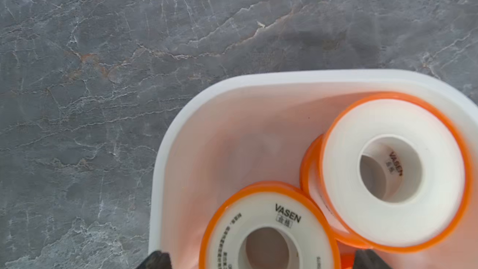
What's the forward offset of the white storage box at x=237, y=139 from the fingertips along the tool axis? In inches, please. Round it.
4 in

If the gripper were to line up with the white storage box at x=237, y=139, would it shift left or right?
left

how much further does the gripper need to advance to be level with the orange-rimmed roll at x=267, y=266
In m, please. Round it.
0.02 m

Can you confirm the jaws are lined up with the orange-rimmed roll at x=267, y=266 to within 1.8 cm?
no

